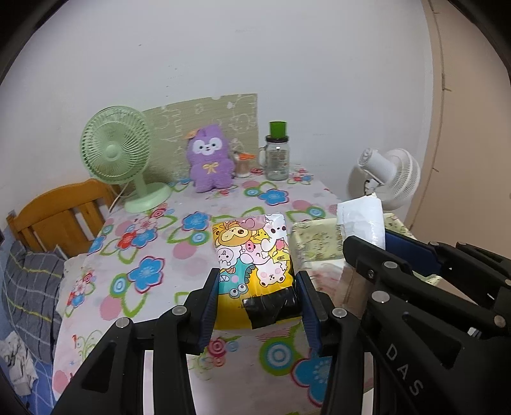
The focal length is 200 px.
Which of the green desk fan or the cartoon-printed pack has the larger y coordinate if y increases upward in the image?
Answer:
The green desk fan
If the photo were rotated 360 degrees, which side would the green desk fan end up on, right or left?
Answer:
Left
Drag the green desk fan horizontally toward the nearest side edge of the frame. Which of its sides is at the back, right or left?
Answer:
Right
If I'm setting the purple plush toy down, will it need less room than the cartoon-printed pack?
Answer:
No
Suppose you skip the green desk fan except when it is nearer the camera than the cartoon-printed pack. Do you skip the green desk fan?
Answer:
Yes
Scanning the photo from top to bottom, do you reach the cartoon-printed pack after the purple plush toy?
Answer:
Yes
